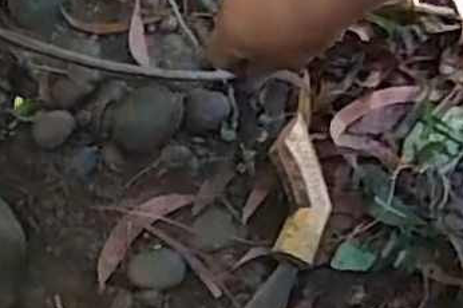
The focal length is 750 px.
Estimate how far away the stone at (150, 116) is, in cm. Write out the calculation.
Edge pixels: (105, 116), (183, 116)
Physical size ≈ 6.6 cm
Size in pixels = 183 − 105 = 78 px
Depth = focal length × physical size / size in pixels = 750 × 6.6 / 78 = 63.5 cm
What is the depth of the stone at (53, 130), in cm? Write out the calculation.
Edge pixels: (31, 129), (75, 129)
Physical size ≈ 3.8 cm
Size in pixels = 75 − 31 = 44 px
Depth = focal length × physical size / size in pixels = 750 × 3.8 / 44 = 64.8 cm
